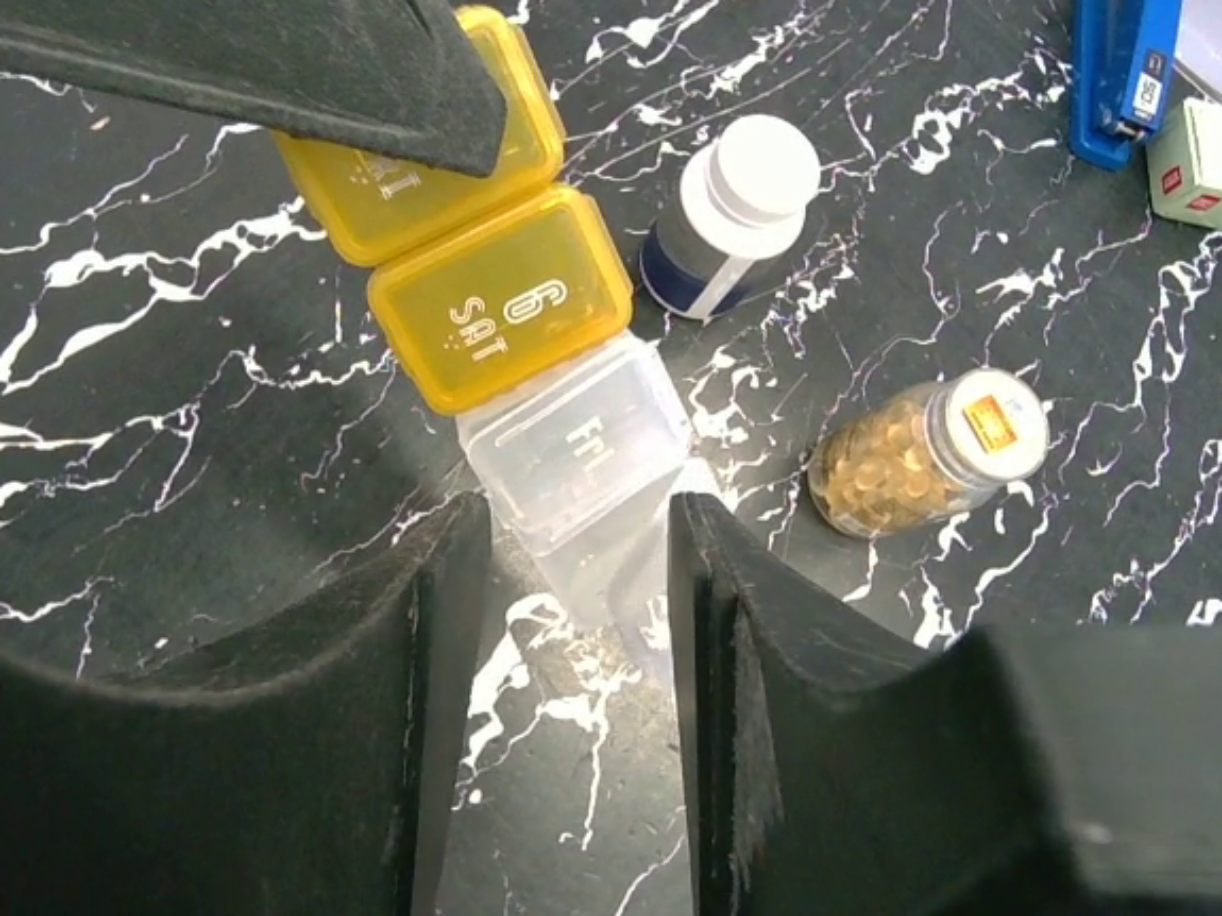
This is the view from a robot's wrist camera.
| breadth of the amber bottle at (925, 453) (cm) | 4.9 |
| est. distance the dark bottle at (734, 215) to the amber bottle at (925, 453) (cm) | 10.7 |
